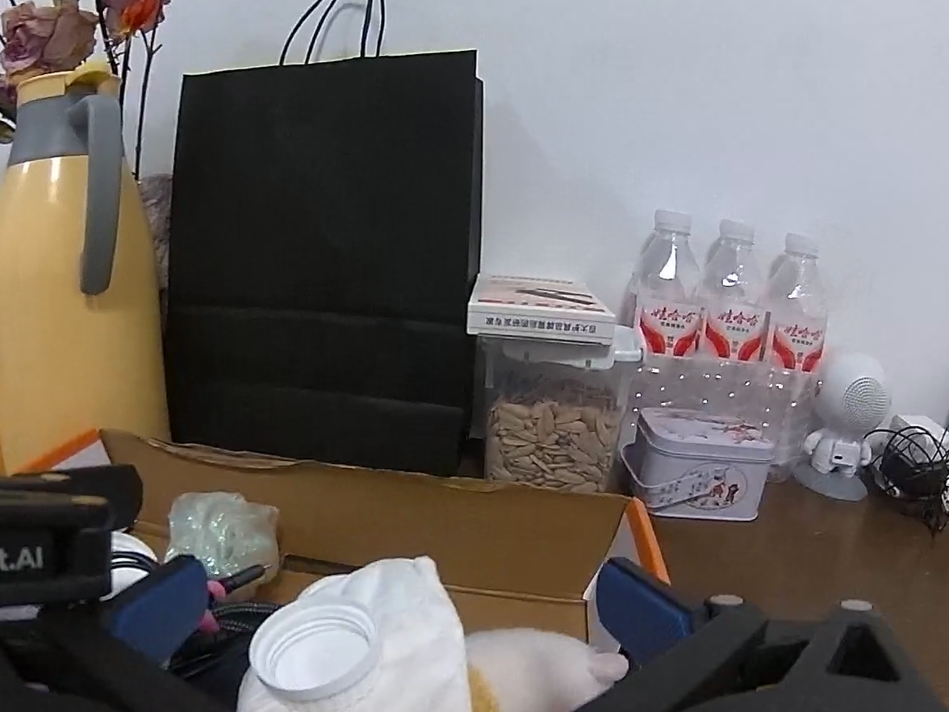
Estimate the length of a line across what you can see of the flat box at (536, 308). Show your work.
Physical size ≈ 9.6 cm
Edges: (468, 303), (614, 315)
Size in the image = √((614 − 468)² + (315 − 303)²) = 146 px
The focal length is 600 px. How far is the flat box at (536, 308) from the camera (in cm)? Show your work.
Distance from the camera = focal length × physical size / size in the image = 600 × 9.6 / 146 = 39.5 cm
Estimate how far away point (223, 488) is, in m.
0.34
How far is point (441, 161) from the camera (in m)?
0.39
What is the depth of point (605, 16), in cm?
42.7
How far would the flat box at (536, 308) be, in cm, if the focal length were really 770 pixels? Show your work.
Distance from the camera = focal length × physical size / size in the image = 770 × 9.6 / 146 = 50.6 cm
